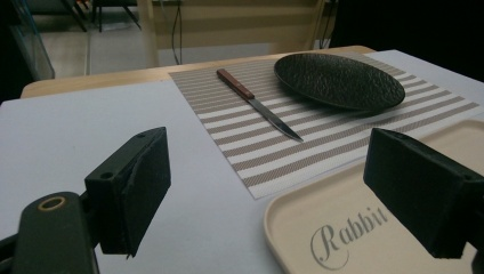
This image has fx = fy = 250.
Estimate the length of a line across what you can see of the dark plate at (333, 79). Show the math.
Physical size ≈ 20.5 cm
Edge pixels: (274, 68), (405, 94)
Size in the image = √((405 - 274)² + (94 - 68)²) = 134 px
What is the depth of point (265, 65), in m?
0.477
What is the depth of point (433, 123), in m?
0.360
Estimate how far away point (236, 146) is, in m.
0.282
